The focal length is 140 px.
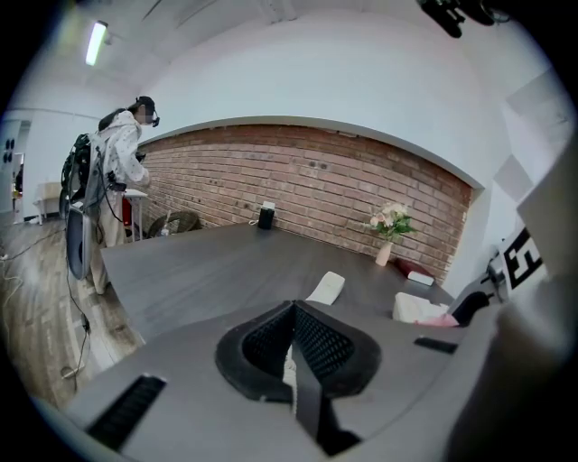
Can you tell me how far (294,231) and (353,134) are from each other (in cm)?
70.8

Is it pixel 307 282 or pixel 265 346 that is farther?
pixel 307 282

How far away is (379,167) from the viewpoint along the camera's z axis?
26.36 inches

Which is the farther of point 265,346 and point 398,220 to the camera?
point 398,220

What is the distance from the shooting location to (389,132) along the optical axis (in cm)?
50.8

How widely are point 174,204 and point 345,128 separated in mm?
1646

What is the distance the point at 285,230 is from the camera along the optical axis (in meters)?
0.877

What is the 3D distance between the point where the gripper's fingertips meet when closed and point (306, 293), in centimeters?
21.0

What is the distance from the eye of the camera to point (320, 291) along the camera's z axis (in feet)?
0.921

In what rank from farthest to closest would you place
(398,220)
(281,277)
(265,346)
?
1. (398,220)
2. (281,277)
3. (265,346)

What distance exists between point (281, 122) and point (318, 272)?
34.54 inches

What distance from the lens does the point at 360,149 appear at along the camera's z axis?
68.1cm

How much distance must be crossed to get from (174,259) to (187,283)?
0.104 metres

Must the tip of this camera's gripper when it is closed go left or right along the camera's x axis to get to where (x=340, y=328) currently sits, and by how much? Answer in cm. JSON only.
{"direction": "right", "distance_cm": 2.0}

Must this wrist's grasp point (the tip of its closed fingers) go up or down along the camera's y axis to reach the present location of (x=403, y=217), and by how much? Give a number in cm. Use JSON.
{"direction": "up", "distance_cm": 12.5}

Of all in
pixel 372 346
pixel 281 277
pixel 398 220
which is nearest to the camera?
pixel 372 346

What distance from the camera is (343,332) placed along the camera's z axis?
62 mm

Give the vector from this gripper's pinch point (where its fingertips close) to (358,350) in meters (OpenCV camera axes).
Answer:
(0.023, 0.001, -0.063)

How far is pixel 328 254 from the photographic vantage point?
1.993 feet

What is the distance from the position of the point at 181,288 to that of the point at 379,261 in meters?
0.799

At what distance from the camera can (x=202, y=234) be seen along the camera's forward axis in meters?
0.462

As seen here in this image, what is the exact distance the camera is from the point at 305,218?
0.833 meters

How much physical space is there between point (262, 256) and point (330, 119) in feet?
2.468

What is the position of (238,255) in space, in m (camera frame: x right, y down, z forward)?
(-0.158, 0.072, 0.392)

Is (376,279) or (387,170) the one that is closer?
(376,279)

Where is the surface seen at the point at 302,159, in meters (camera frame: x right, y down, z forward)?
(0.068, -0.454, 0.784)

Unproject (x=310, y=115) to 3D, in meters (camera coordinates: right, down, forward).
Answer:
(0.103, -0.631, 0.600)
